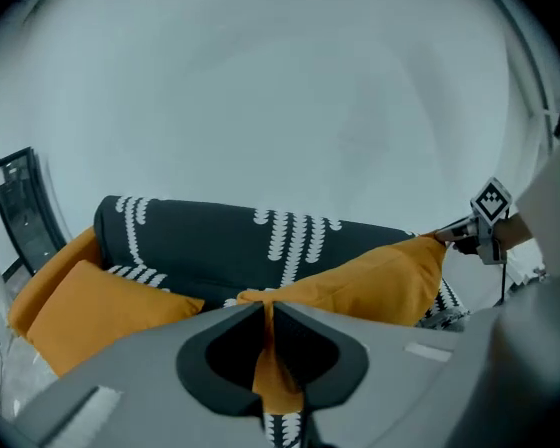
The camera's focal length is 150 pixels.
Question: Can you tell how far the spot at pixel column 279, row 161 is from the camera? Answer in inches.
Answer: approximately 18.6in

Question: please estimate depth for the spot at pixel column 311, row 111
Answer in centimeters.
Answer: approximately 40.1cm

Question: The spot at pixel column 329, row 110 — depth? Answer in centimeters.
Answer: approximately 39.9cm

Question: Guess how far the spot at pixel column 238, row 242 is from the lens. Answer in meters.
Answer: approximately 0.504m

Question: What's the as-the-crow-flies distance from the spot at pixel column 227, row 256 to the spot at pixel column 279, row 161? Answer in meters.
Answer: approximately 0.373m

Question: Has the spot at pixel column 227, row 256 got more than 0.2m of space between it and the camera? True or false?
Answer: true

